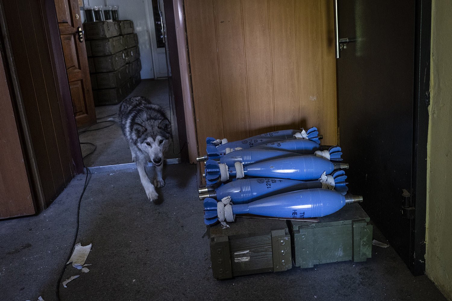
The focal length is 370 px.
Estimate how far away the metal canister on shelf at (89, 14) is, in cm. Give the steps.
Endpoints: (88, 7), (91, 21)
Physical size ≈ 31.7 cm
Apparent size = √((91 − 88)² + (21 − 7)²) = 14 px
Depth = focal length × physical size / apparent size = 370 × 31.7 / 14 = 837.8 cm
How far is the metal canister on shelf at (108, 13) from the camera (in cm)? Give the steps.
Endpoints: (106, 6), (108, 20)
Physical size ≈ 33.2 cm
Apparent size = √((108 − 106)² + (20 − 6)²) = 14 px
Depth = focal length × physical size / apparent size = 370 × 33.2 / 14 = 877.4 cm
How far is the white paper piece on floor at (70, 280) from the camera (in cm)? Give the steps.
Endpoints: (64, 287), (78, 275)
Physical size ≈ 10.9 cm
Apparent size = √((78 − 64)² + (287 − 275)²) = 18 px
Depth = focal length × physical size / apparent size = 370 × 10.9 / 18 = 224.1 cm
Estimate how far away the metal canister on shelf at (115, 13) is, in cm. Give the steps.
Endpoints: (114, 5), (115, 20)
Physical size ≈ 37.5 cm
Apparent size = √((115 − 114)² + (20 − 5)²) = 15 px
Depth = focal length × physical size / apparent size = 370 × 37.5 / 15 = 925.0 cm
